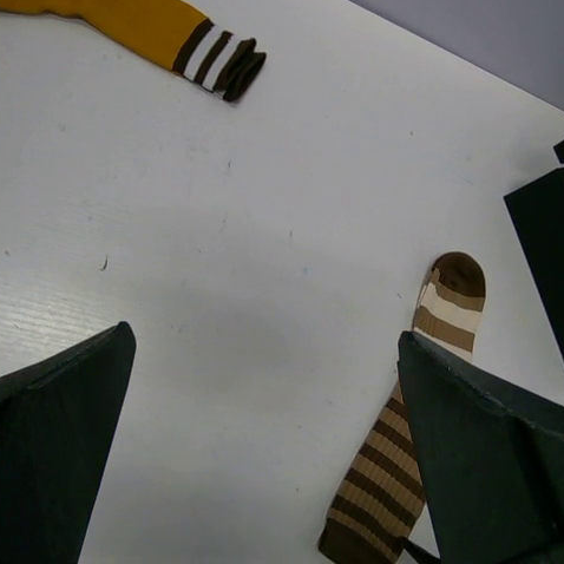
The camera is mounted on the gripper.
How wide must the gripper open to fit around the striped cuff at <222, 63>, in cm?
7.1 centimetres
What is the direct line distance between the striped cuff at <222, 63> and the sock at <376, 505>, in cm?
43.2 centimetres
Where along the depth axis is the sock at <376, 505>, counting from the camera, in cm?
39.7 centimetres
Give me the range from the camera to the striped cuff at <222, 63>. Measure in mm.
445 millimetres
